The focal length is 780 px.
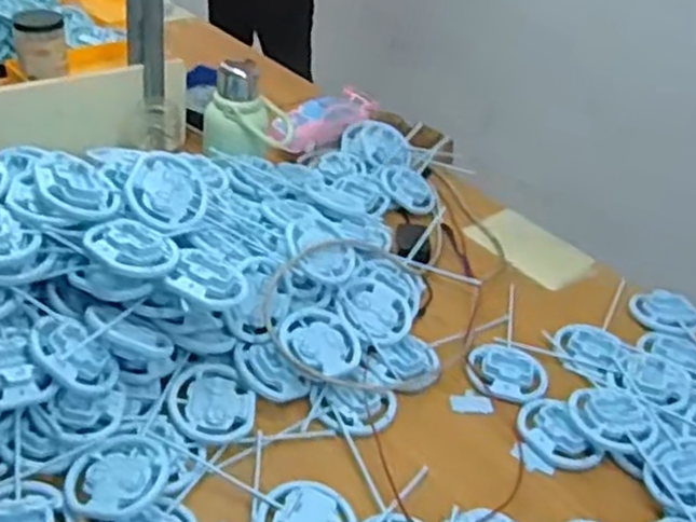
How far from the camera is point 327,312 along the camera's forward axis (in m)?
1.030

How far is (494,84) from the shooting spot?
2815mm

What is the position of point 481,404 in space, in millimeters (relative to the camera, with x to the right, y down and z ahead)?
(172, 186, 1015)

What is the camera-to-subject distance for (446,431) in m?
1.009

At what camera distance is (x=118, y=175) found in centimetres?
98.6

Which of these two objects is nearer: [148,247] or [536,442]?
[148,247]

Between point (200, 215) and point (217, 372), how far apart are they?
199 mm

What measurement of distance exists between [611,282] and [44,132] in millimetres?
1003

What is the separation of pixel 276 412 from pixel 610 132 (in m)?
1.988

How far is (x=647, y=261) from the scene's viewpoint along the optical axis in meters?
2.572

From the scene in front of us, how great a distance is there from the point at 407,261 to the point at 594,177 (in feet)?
5.580

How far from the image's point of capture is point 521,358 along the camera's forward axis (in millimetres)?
1068

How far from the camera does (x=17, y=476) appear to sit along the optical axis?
795 mm

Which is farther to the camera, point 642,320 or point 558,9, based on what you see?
point 558,9

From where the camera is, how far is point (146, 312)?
0.903m

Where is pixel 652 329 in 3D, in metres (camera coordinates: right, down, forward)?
(0.457, 0.103, 1.198)

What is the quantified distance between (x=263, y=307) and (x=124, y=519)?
307 millimetres

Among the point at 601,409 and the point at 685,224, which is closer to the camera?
the point at 601,409

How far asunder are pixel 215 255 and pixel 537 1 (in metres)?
2.048

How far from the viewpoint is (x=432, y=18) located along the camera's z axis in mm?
2838

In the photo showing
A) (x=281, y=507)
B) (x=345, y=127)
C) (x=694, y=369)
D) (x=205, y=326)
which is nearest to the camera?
(x=281, y=507)

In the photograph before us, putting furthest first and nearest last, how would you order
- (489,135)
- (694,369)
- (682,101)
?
(489,135)
(682,101)
(694,369)

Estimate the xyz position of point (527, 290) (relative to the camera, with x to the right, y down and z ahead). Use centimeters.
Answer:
(29.9, 5.0, 132.3)
